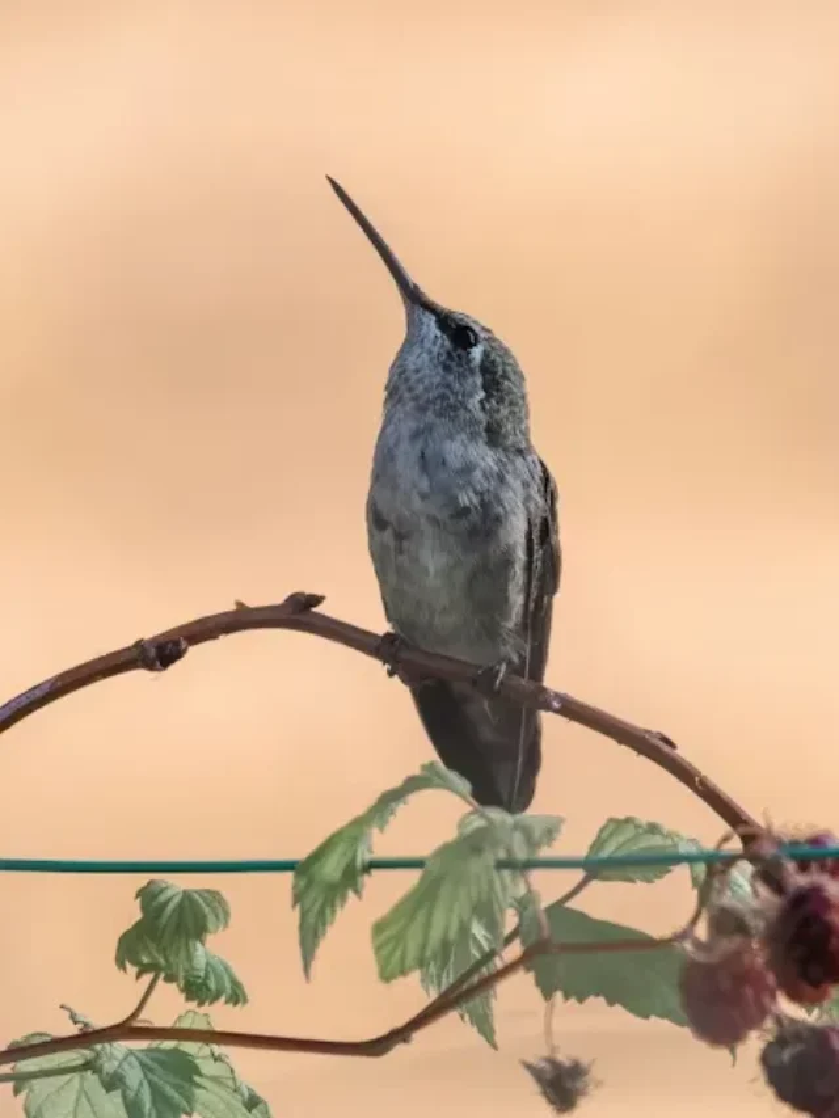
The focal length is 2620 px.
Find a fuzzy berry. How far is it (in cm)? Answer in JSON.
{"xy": [726, 995], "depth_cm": 36.9}
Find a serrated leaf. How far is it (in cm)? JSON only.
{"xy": [353, 856], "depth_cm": 37.2}
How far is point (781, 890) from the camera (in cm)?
36.9
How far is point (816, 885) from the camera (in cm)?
36.6
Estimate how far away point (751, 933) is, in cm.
37.0
